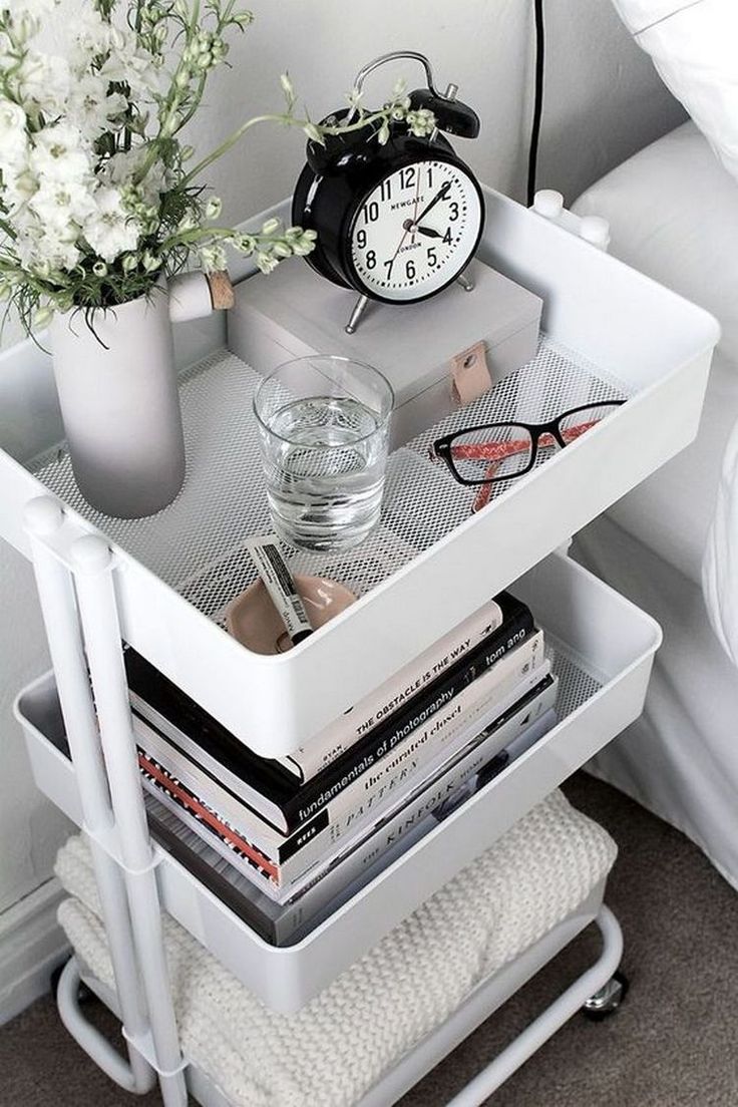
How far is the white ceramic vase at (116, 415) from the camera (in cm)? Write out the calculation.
Endpoints: (107, 309), (141, 519)
Actual size ~ 11.6 cm
Size in pixels = sqrt((141 - 107)**2 + (519 - 309)**2) = 213 px
Focal length ~ 1460 px
Depth = focal length * actual size / size in pixels = 1460 * 11.6 / 213 = 79.5 cm
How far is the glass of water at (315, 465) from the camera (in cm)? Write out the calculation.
Endpoints: (322, 355), (322, 552)
Actual size ~ 11.4 cm
Size in pixels = 552 - 355 = 197 px
Depth = focal length * actual size / size in pixels = 1460 * 11.4 / 197 = 84.5 cm
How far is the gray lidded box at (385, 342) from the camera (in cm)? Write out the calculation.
Endpoints: (229, 348), (538, 348)
Actual size ~ 19.5 cm
Size in pixels = 538 - 229 = 309 px
Depth = focal length * actual size / size in pixels = 1460 * 19.5 / 309 = 92.1 cm
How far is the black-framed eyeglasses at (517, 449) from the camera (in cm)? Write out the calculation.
Endpoints: (433, 443), (623, 403)
Actual size ~ 12.1 cm
Size in pixels = sqrt((623 - 433)**2 + (443 - 403)**2) = 194 px
Depth = focal length * actual size / size in pixels = 1460 * 12.1 / 194 = 91.1 cm
